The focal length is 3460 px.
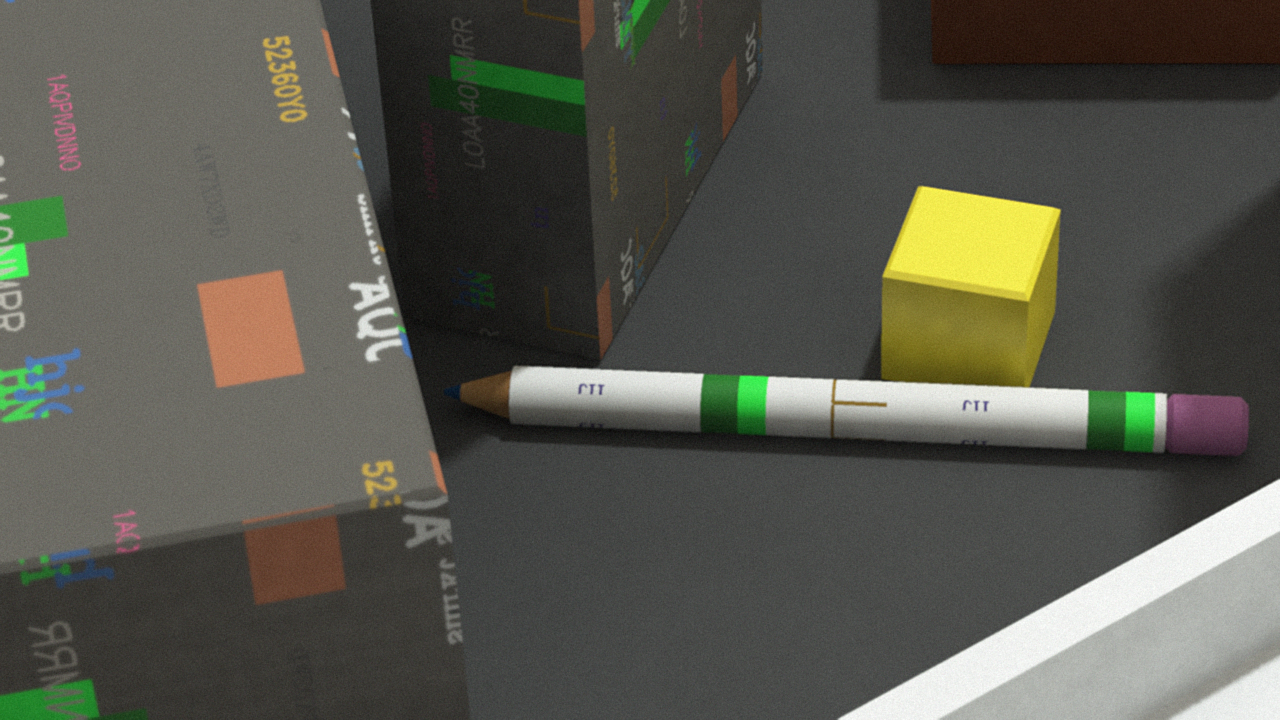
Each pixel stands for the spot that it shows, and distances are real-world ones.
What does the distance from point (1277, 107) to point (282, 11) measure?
0.17 meters

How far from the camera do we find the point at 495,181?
1.580 ft

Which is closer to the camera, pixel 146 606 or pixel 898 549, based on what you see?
pixel 146 606

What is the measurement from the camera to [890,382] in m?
0.48

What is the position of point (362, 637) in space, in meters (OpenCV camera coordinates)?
(-0.031, 0.031, 0.388)

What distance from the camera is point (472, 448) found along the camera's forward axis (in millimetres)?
485

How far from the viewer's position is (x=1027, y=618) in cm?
42.3

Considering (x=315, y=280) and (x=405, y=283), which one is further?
(x=405, y=283)

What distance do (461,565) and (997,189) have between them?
0.11m

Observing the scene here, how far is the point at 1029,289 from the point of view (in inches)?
18.72

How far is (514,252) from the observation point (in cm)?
48.9

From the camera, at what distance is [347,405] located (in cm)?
38.7

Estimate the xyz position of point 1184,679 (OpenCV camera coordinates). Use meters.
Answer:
(0.069, 0.041, 0.439)

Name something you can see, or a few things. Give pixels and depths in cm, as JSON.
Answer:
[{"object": "pen", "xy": [864, 410], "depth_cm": 47.8}]

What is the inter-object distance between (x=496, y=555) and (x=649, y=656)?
2.9cm

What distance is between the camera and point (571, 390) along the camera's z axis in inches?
19.00

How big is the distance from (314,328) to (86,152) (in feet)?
0.15

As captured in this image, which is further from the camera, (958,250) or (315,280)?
(958,250)
